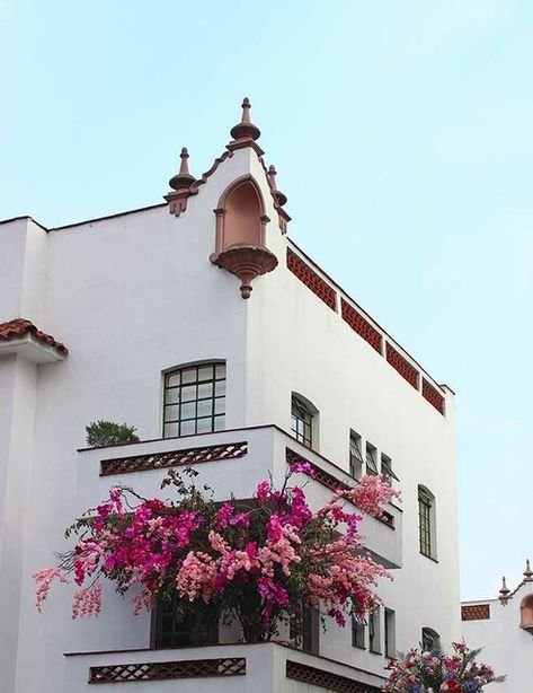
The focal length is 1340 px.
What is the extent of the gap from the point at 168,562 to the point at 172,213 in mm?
7057

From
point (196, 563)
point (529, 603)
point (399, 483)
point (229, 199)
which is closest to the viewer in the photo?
point (196, 563)

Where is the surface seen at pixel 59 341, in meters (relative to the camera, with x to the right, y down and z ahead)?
(-3.70, -0.09, 23.95)

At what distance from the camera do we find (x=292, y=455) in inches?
819

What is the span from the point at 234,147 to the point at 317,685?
30.2ft

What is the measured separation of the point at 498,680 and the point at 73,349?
30.1 ft

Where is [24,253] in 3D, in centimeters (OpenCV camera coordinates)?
(-433, -166, 2400)

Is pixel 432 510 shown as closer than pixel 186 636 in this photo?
No

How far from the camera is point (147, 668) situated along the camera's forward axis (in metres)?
19.9

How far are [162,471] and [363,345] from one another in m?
7.81

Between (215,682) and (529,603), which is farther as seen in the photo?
(529,603)

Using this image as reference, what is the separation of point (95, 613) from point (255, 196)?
7.49 metres

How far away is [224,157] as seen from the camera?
23438mm

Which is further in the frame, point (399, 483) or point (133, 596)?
point (399, 483)

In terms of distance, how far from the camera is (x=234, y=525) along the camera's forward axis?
1948 centimetres

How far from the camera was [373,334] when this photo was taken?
28.5 meters

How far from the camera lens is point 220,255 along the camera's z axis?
22.5m

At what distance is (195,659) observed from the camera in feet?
63.7

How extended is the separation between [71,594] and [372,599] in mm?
5018

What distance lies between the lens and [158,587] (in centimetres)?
1917

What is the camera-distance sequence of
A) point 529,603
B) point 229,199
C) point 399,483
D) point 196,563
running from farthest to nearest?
1. point 529,603
2. point 399,483
3. point 229,199
4. point 196,563

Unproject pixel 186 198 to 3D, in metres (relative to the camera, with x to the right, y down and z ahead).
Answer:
(-1.41, -2.61, 23.66)

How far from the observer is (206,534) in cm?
1967
